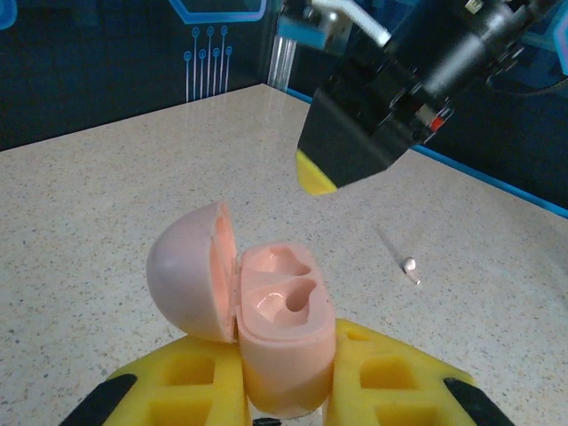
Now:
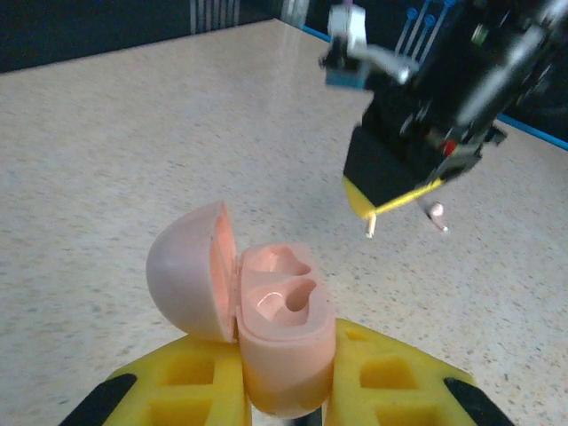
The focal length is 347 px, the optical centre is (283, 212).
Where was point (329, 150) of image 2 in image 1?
[312, 210]
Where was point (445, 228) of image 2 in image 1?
[418, 281]
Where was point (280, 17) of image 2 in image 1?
[267, 82]
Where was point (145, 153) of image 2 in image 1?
[146, 220]
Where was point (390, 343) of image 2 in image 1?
on the gripper
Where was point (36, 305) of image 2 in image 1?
[49, 371]
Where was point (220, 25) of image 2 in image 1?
[212, 92]
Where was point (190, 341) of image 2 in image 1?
on the gripper
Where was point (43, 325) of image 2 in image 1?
[55, 390]
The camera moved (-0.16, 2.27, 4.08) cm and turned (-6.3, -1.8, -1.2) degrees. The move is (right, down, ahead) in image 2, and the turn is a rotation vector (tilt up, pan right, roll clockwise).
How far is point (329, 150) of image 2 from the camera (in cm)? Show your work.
Match in image 1: (312, 210)
Lens distortion: small
Corrected for the turn = (312, 210) rotated by (6.3, 1.8, 1.2) degrees = (324, 172)
Parallax in y = 172 - 150 = 22 px
Pixels from centre = 172 - 212 = -40 px
Depth = (focal length × move down - pixels from centre × move ahead) / parallax = (347 × 2.27 - (-40) × 4.08) / 22 = (787.69 - (-163.2)) / 22 = 950.89 / 22 = 43.2 cm
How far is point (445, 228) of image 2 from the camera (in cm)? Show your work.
Match in image 1: (418, 281)
Lens distortion: small
Corrected for the turn = (418, 281) rotated by (6.3, 1.8, 1.2) degrees = (427, 246)
Parallax in x = 427 - 445 = -18 px
Pixels from centre = 427 - 283 = 144 px
Depth = (focal length × move right - pixels from centre × move ahead) / parallax = (347 × (-0.16) - 144 × 4.08) / (-18) = (-55.52 - 587.52) / (-18) = -643.04 / (-18) = 35.7 cm
